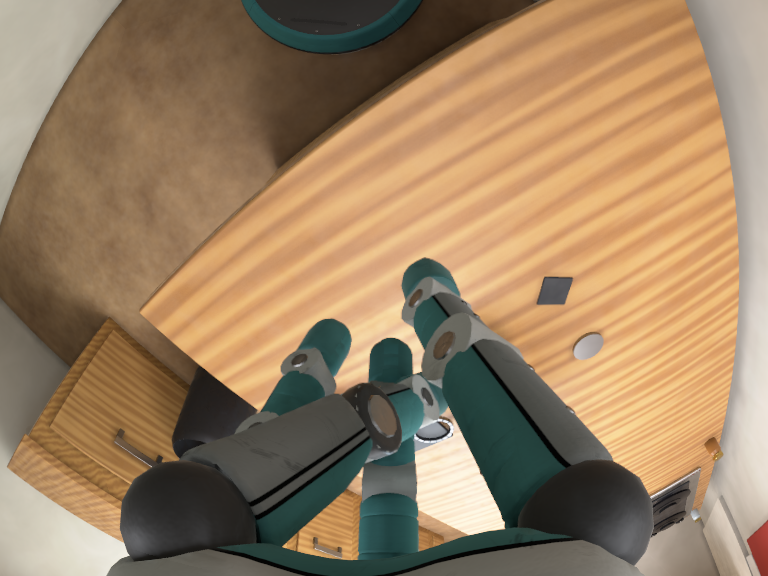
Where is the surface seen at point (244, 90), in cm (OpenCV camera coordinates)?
(-52.3, -74.1, 124.1)

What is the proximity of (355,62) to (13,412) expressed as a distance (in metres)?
2.77

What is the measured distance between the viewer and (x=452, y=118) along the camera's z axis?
46.9 cm

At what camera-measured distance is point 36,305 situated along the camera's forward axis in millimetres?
1767

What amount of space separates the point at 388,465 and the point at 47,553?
272.0cm

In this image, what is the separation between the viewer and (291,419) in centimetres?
6.4

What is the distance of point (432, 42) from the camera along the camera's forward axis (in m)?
1.17

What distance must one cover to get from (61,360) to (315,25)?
2.71 m

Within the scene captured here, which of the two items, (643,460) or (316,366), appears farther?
(643,460)

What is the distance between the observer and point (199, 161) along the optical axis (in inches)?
54.47

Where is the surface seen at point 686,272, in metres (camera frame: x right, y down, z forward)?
(0.614, -0.031, 0.608)

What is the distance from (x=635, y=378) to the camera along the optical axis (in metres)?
0.78

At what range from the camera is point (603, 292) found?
63.0cm

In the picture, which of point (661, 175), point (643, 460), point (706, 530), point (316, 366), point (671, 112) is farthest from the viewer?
point (706, 530)

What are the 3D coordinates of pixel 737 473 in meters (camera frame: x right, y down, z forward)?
(1.857, 0.974, 1.225)

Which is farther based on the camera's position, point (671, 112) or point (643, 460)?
point (643, 460)

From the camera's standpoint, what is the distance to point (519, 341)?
68.8cm

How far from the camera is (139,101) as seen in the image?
3.987ft

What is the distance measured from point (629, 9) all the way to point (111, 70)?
68.32 inches

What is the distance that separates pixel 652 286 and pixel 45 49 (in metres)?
1.97

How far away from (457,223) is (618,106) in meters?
0.31

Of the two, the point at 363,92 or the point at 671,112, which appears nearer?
the point at 671,112

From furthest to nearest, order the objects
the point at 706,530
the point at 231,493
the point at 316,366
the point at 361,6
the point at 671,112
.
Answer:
1. the point at 706,530
2. the point at 361,6
3. the point at 671,112
4. the point at 316,366
5. the point at 231,493
